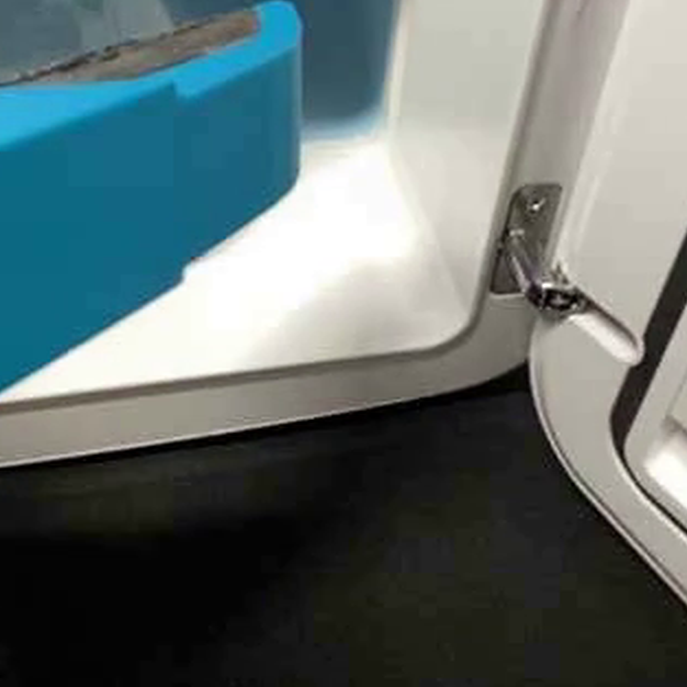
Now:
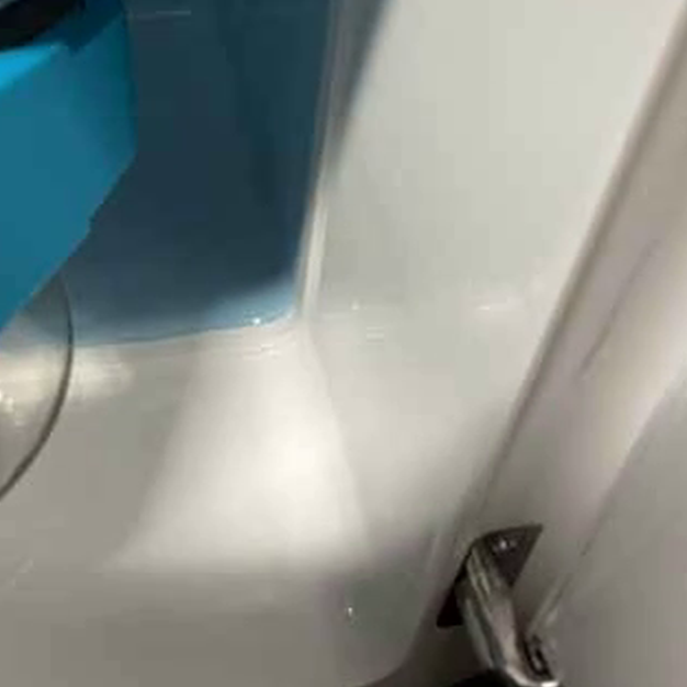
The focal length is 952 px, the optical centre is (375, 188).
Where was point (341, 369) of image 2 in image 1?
[421, 149]
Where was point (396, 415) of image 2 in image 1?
[461, 143]
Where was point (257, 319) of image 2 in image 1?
[357, 134]
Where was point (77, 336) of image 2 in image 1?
hidden
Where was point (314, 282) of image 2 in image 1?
[400, 99]
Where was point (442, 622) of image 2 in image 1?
[494, 287]
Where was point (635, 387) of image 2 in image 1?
[606, 37]
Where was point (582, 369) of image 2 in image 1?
[575, 34]
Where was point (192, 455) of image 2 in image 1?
[314, 216]
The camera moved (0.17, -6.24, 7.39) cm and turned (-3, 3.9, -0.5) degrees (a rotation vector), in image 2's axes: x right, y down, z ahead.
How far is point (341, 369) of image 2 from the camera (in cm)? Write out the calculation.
Same point in image 1: (421, 149)
Lens distortion: small
With the camera's turn undone = (421, 149) rotated by (3, -3.9, 0.5) degrees = (357, 99)
Disparity in y = 99 - 369 = -270 px
Pixels from centre = 99 - 188 = -89 px
Depth = (focal length * move down - pixels from centre * move ahead) / disparity = (952 * (-6.24) - (-89) * 7.39) / (-270) = (-5940.48 - (-657.71)) / (-270) = -5282.77 / (-270) = 19.6 cm
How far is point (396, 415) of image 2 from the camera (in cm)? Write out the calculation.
Same point in image 1: (461, 143)
Lens distortion: small
With the camera's turn undone = (461, 143) rotated by (3, -3.9, 0.5) degrees = (397, 94)
Disparity in y = 94 - 415 = -321 px
Pixels from centre = 94 - 188 = -94 px
Depth = (focal length * move down - pixels from centre * move ahead) / disparity = (952 * (-6.24) - (-94) * 7.39) / (-321) = (-5940.48 - (-694.66)) / (-321) = -5245.82 / (-321) = 16.3 cm
